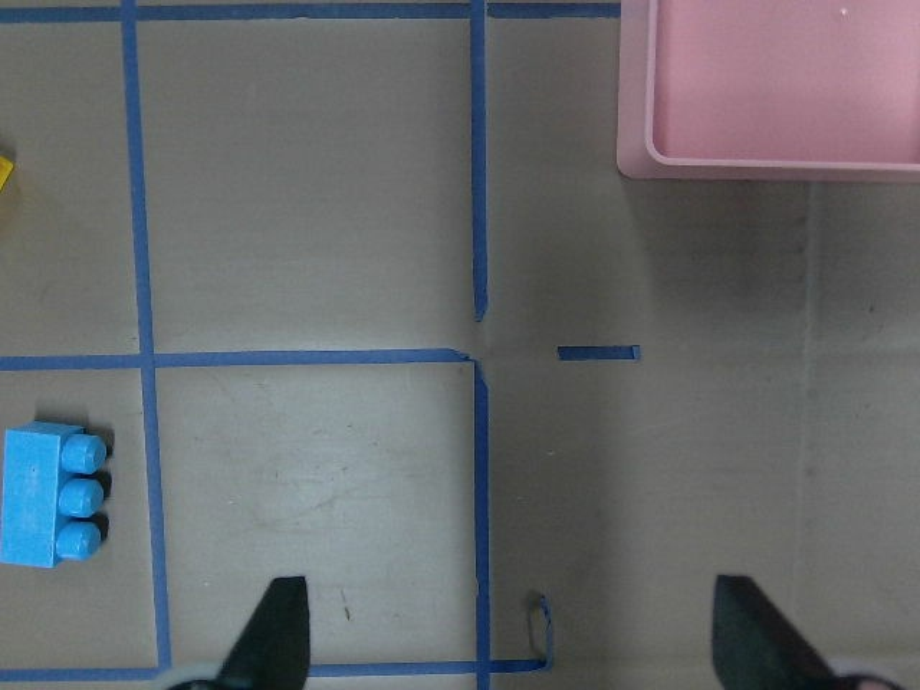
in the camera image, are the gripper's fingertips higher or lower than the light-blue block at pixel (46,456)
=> The gripper's fingertips are lower in the camera image.
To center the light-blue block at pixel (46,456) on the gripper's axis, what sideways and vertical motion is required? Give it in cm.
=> Move 30.0 cm left and 5.0 cm down.
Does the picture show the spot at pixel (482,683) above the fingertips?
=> No.
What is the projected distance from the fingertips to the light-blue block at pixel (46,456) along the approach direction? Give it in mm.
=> Around 288 mm to go.
